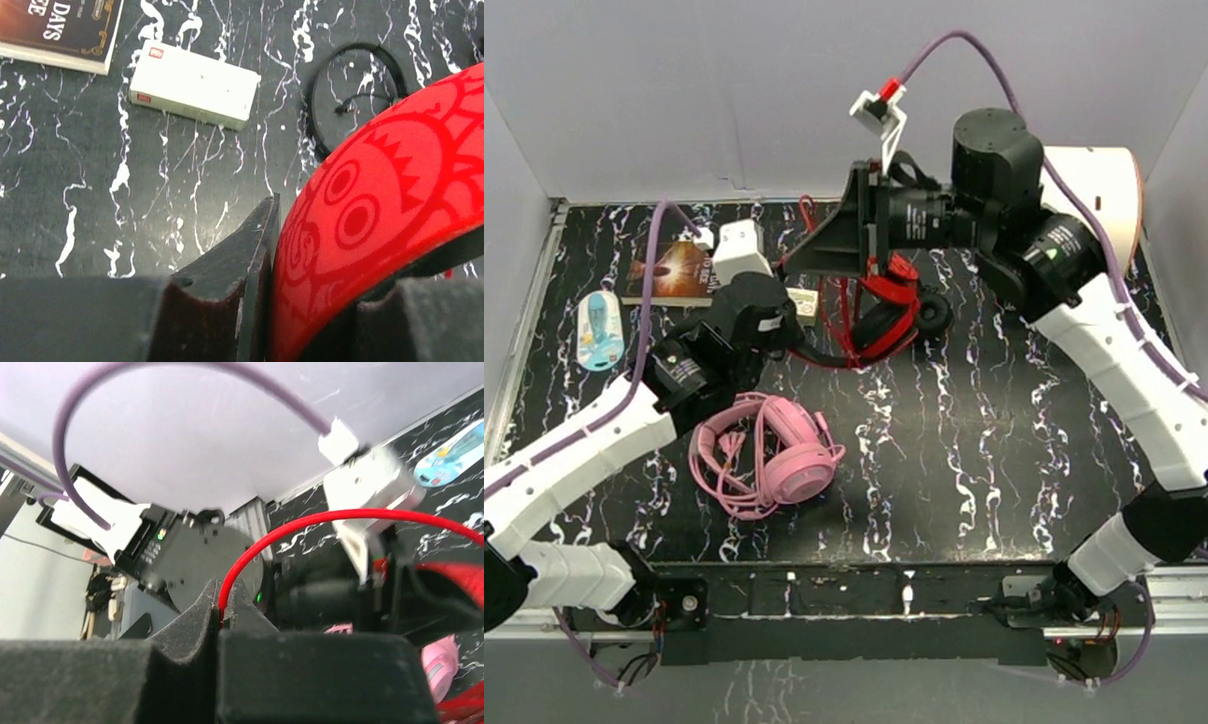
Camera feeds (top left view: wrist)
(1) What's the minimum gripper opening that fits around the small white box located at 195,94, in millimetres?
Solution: I'd say 62 mm.
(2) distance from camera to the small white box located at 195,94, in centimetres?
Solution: Maybe 38.0 cm.
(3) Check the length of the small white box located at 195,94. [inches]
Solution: It measures roughly 4.4 in.
